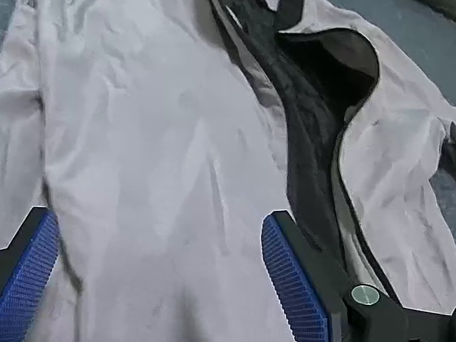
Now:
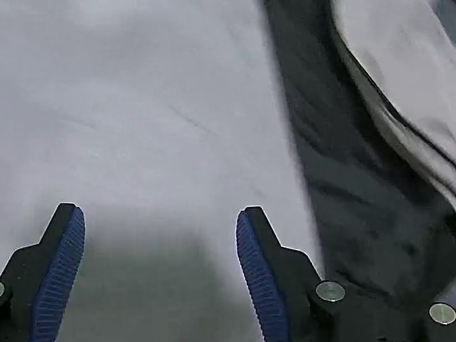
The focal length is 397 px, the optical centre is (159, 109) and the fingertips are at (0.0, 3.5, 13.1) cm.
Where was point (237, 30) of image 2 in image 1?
[261, 159]
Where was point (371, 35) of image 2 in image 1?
[368, 193]
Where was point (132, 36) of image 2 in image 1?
[181, 146]
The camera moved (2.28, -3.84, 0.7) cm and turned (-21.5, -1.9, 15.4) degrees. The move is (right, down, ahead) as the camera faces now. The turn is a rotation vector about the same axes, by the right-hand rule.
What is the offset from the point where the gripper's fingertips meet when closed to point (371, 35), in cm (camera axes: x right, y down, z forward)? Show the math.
Same point in image 1: (368, 193)
Lens distortion: too large to triangulate
Estimated depth ≈ 29.2 cm
Right of the camera ≈ 17.6 cm
Down from the camera ≈ -6.2 cm
Offset = (right, down, depth) - fingertips = (17.6, -6.2, 29.2) - (0.0, 3.5, 13.1) = (17.6, -9.7, 16.1) cm
If I closed now, would that point be between the fingertips? no
